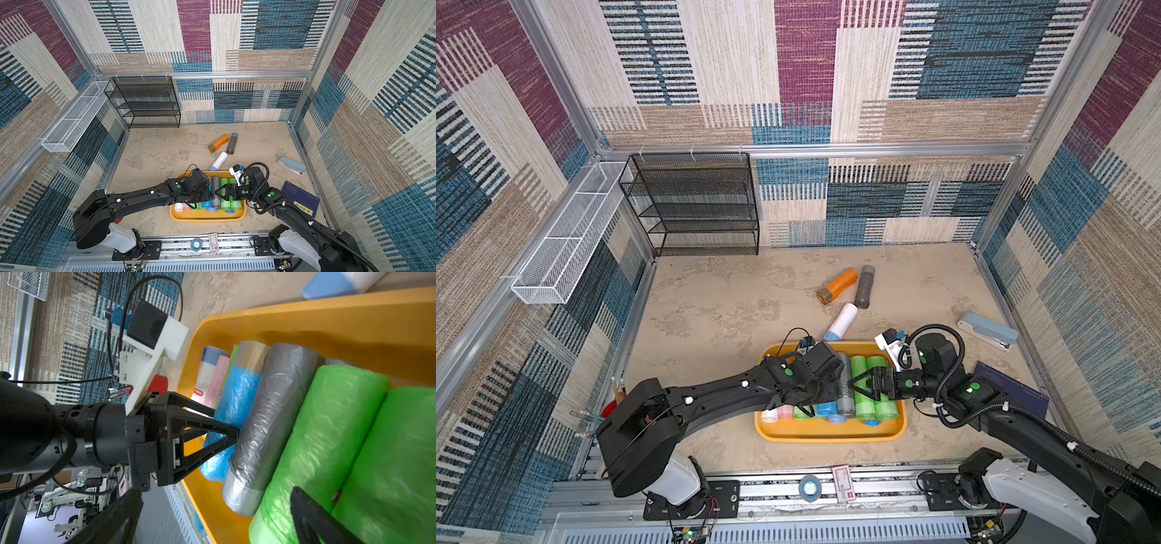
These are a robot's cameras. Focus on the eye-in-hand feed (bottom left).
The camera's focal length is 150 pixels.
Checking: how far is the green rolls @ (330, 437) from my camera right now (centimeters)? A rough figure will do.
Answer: Roughly 10 centimeters
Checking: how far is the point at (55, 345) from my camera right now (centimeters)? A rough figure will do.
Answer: Roughly 51 centimeters
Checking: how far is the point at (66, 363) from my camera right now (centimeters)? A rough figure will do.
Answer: Roughly 54 centimeters
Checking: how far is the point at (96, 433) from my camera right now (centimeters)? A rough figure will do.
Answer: Roughly 13 centimeters
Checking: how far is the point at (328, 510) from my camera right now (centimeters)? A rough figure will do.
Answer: Roughly 10 centimeters
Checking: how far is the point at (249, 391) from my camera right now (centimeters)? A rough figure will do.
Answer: Roughly 16 centimeters
